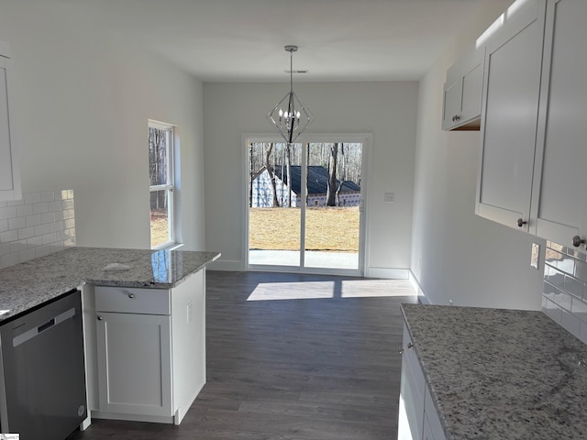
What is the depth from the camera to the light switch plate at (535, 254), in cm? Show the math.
Edge pixels: (535, 243), (534, 268)
Physical size parallel to the image plane ≈ 12.5 cm
Size in pixels = √((535 − 534)² + (268 − 243)²) = 25 px
Focal length ≈ 420 px
Distance = focal length × physical size / size in pixels = 420 × 12.5 / 25 = 210.0 cm
